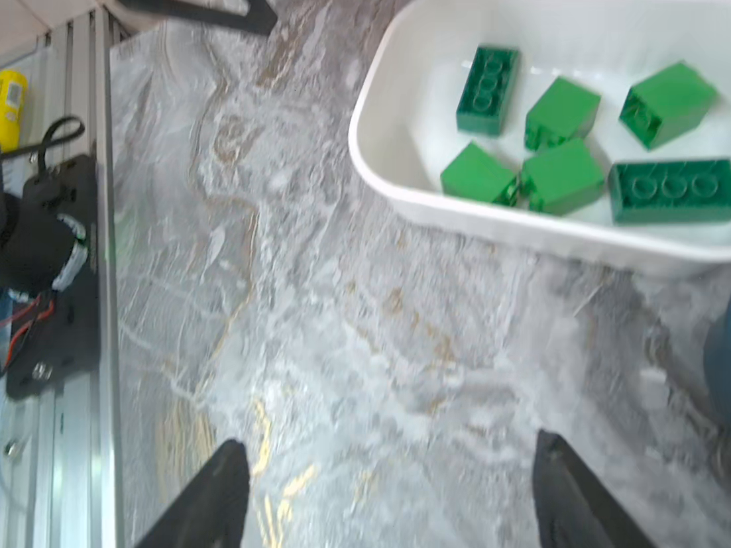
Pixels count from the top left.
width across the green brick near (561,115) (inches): 1.5
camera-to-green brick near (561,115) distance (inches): 11.4
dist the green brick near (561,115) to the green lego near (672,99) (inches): 2.6
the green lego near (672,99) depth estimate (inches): 10.9
